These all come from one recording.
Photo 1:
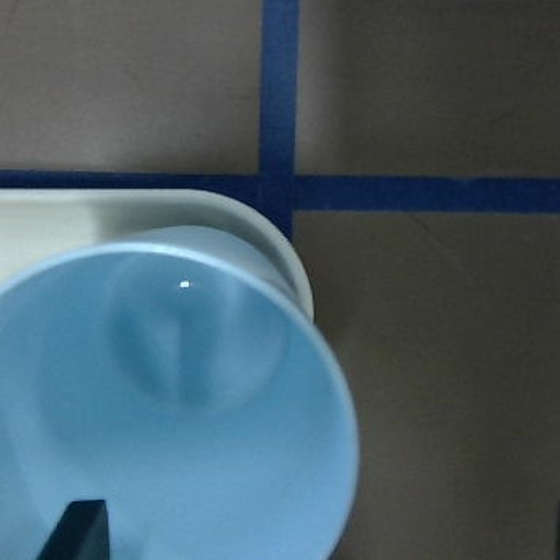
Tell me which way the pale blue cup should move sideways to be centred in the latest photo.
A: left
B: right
B: right
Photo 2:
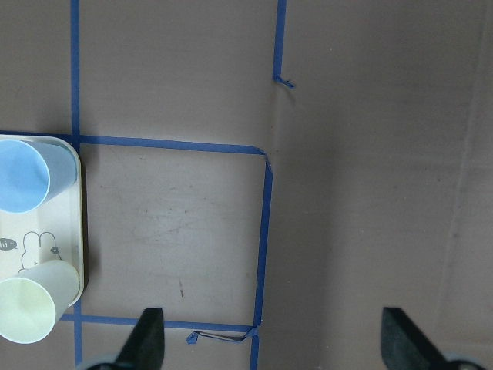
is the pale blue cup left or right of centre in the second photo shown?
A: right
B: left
B: left
